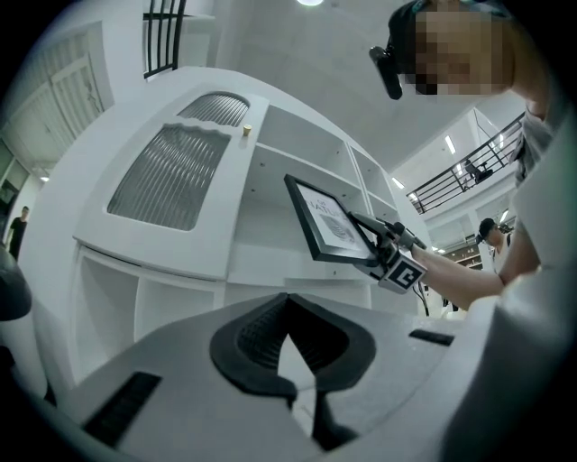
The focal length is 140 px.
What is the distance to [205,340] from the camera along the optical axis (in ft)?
0.16

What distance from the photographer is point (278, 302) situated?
0.303 feet

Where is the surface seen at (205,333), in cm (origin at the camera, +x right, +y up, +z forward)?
(-4.2, -5.3, 5.3)

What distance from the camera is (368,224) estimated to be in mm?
248

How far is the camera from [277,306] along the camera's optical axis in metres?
0.09

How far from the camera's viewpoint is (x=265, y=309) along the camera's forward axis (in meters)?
0.08

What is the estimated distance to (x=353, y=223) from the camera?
26.0 cm

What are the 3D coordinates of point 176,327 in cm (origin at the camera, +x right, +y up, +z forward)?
(-6.0, -5.2, 5.2)

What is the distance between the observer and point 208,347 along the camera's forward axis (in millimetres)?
44

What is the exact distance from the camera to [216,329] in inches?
2.23

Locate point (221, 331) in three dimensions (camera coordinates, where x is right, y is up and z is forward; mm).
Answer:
(-34, -52, 56)

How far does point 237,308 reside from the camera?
8.0cm
